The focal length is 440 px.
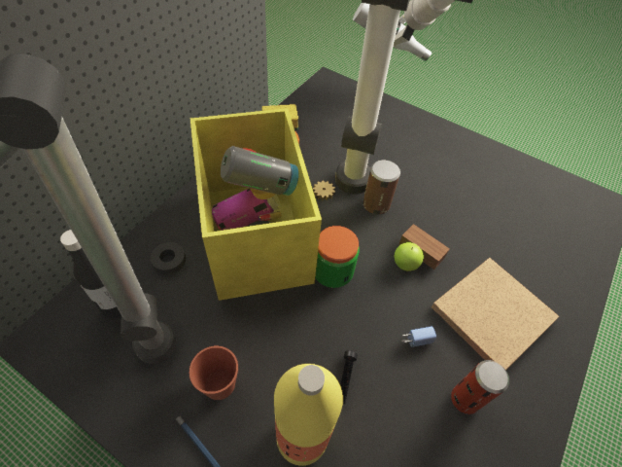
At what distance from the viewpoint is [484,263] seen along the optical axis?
0.951 metres

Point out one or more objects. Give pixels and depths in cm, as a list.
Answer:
- bolt (347, 373): 79.6 cm
- jar (259, 171): 79.3 cm
- box (495, 313): 88.0 cm

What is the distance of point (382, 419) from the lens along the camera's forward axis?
0.770 meters

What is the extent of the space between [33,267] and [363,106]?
0.895m

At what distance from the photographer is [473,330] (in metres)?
0.856

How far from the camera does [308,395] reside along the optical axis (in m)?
0.500

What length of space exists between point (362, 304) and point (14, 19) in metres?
0.840

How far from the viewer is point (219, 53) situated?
129.8cm

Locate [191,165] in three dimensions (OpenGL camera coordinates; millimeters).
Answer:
(-394, 224, -1449)

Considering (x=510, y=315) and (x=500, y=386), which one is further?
(x=510, y=315)

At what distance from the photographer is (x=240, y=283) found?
856 mm

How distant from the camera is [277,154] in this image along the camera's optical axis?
100.3 centimetres

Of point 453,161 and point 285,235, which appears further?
point 453,161

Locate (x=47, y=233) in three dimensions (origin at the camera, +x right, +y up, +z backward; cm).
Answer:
(-65.1, 0.1, -107.9)

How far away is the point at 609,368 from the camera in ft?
5.864

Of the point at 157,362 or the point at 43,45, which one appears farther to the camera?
the point at 43,45

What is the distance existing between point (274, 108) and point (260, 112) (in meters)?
0.303

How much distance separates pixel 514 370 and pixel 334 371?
345mm
